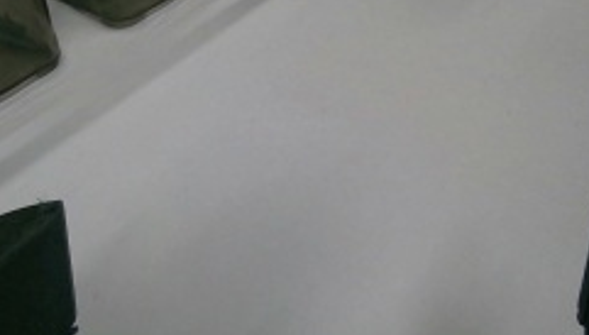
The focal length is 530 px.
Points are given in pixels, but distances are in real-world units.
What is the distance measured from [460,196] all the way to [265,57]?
0.092 metres

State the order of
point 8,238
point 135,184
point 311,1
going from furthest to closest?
point 311,1, point 135,184, point 8,238

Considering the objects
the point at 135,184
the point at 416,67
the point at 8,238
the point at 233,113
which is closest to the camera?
the point at 8,238

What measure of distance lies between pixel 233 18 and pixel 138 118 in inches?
2.71

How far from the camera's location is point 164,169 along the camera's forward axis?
0.170 metres

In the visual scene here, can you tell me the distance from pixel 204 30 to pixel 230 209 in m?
0.092

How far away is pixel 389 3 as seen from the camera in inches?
9.57

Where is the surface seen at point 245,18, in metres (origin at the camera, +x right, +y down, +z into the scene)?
(-0.021, -0.063, 0.227)

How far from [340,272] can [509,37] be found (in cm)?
14.2

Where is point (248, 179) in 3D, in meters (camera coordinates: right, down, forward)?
(-0.015, 0.004, 0.170)

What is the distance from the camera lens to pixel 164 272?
0.146 metres

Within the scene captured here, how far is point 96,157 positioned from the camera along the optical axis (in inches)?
6.75

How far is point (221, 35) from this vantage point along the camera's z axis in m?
0.218

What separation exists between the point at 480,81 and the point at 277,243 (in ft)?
0.361

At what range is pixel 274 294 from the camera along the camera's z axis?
14.4 cm

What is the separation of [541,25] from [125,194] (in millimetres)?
193

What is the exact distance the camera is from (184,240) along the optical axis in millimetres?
153

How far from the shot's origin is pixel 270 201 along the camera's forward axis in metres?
0.165

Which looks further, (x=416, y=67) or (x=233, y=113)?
(x=416, y=67)

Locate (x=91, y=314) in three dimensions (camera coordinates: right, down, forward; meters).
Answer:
(-0.053, 0.039, 0.136)

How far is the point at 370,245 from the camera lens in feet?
0.513

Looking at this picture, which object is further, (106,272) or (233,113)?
(233,113)
